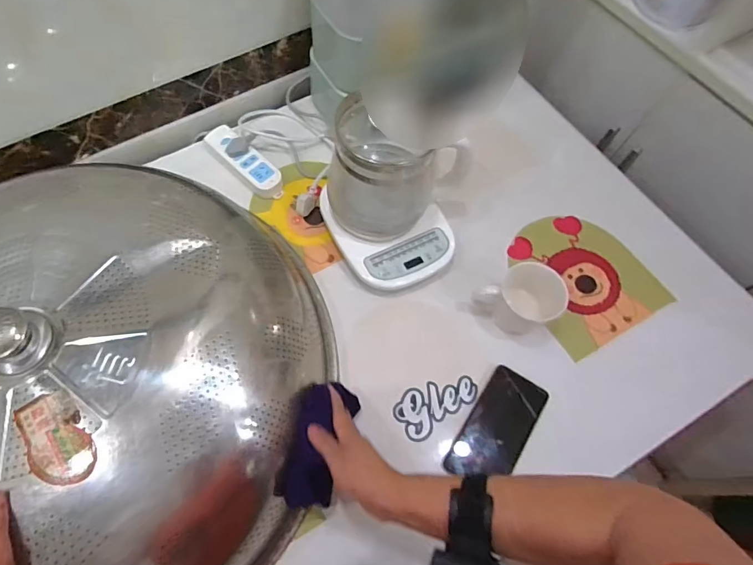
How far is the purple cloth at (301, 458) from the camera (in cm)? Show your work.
Edge pixels: (333, 382), (294, 509)
Real span across the view ≈ 15.9 cm
Span in pixels = √((333 - 294)² + (509 - 382)²) = 133 px
Focal length ≈ 440 px
Depth = focal length · real span / span in pixels = 440 · 15.9 / 133 = 52.6 cm
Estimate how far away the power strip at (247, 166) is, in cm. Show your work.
Edge pixels: (211, 130), (279, 195)
Real span across the view ≈ 16.1 cm
Span in pixels = √((279 - 211)² + (195 - 130)²) = 94 px
Depth = focal length · real span / span in pixels = 440 · 16.1 / 94 = 75.4 cm
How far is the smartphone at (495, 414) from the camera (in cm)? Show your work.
Edge pixels: (520, 375), (462, 476)
Real span across the view ≈ 15.5 cm
Span in pixels = √((520 - 462)² + (476 - 375)²) = 116 px
Depth = focal length · real span / span in pixels = 440 · 15.5 / 116 = 58.8 cm
